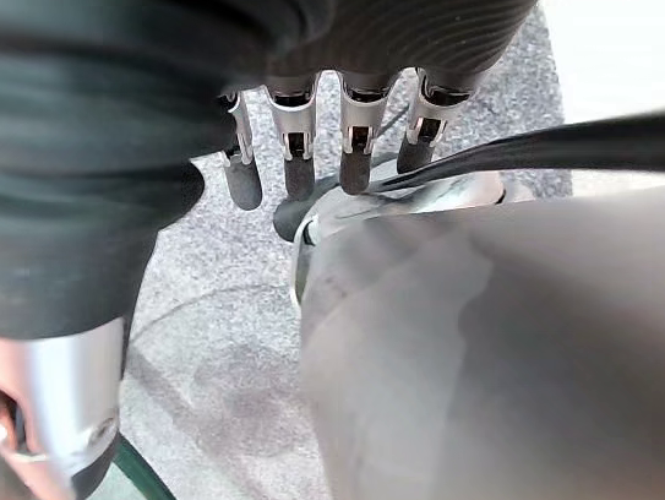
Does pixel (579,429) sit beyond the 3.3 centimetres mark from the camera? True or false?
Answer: true
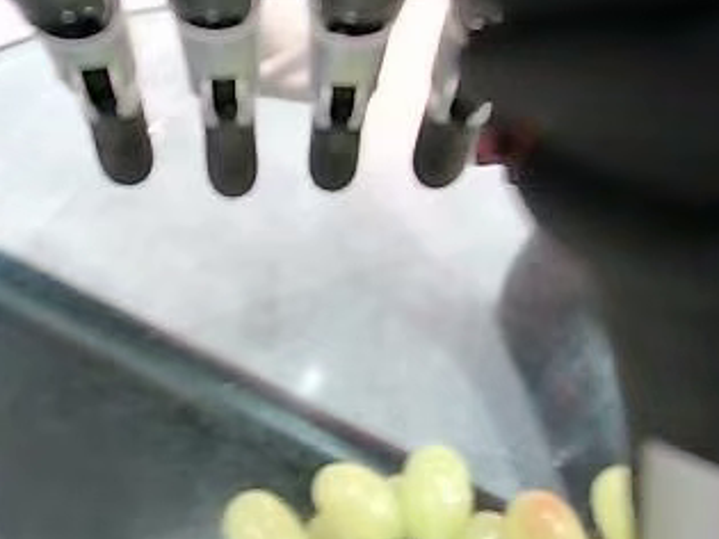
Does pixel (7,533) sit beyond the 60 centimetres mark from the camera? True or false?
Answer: false
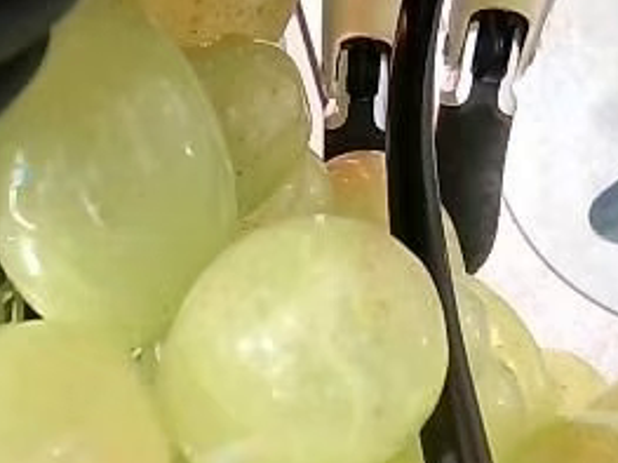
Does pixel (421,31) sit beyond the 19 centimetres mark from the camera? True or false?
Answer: false
